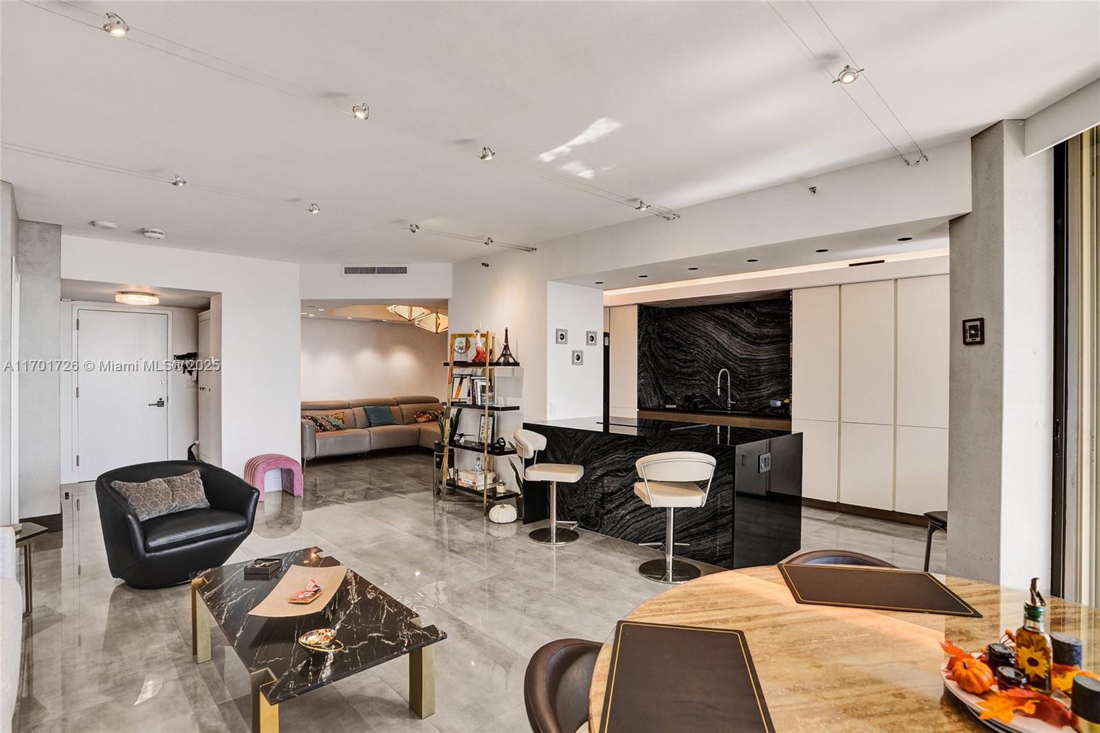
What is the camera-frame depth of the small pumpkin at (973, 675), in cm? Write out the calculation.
Edge pixels: (951, 675), (993, 675)
Actual span across the view ≈ 8.4 cm
Span in the image = 993 - 951 = 42 px
Focal length ≈ 490 px
Depth = focal length · actual span / span in the image = 490 · 8.4 / 42 = 98.0 cm
